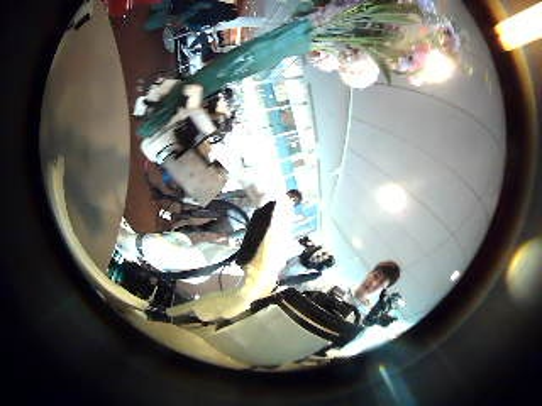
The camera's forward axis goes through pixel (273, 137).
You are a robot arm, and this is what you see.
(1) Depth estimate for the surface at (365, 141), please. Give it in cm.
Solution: I'd estimate 158.6 cm.
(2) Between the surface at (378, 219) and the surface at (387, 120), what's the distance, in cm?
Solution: ~152.9 cm
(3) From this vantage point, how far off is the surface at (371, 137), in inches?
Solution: The depth is 57.2 in.
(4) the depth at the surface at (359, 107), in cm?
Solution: The depth is 154.2 cm.
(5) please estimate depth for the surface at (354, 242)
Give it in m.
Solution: It's about 1.947 m away.
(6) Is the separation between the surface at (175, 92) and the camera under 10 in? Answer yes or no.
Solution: Yes
